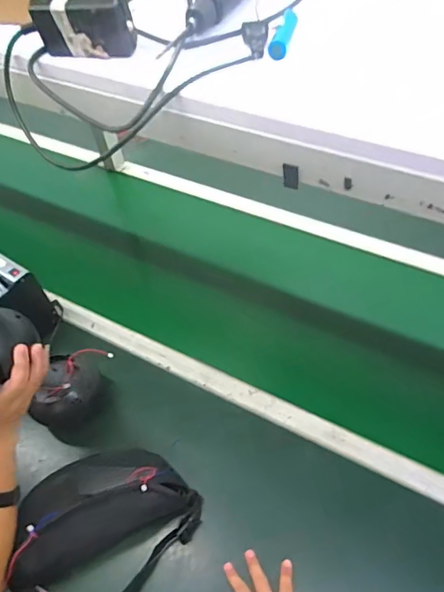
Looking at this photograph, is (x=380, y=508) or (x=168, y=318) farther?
(x=168, y=318)

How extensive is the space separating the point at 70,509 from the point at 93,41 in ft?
1.926

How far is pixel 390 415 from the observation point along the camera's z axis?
1.151 meters

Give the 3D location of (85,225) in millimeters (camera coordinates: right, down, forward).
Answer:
(-359, -177, 1271)

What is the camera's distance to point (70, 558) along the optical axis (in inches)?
24.06

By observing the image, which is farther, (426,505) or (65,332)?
(65,332)

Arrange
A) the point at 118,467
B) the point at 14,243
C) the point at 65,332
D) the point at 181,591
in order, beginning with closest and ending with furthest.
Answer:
the point at 181,591 < the point at 118,467 < the point at 65,332 < the point at 14,243

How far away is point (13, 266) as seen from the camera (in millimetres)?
865

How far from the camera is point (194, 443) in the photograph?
0.752m

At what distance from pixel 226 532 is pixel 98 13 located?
26.25 inches

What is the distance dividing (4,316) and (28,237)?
69.5 centimetres

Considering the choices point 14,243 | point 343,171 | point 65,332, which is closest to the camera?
point 343,171

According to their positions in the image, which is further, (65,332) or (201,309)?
(201,309)

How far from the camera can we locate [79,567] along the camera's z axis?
0.614 metres

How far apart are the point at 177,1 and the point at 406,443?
107.4 cm

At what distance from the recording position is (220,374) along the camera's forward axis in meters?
0.833

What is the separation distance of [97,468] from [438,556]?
519 mm

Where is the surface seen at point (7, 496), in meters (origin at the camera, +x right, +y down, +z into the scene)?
(-0.299, 0.280, 0.619)

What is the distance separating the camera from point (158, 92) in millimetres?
477

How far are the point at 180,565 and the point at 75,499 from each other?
7.24 inches

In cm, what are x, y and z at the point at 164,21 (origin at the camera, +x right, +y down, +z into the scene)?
(-6.7, -32.3, 61.2)

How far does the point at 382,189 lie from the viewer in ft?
1.350

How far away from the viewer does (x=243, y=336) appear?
131.9cm
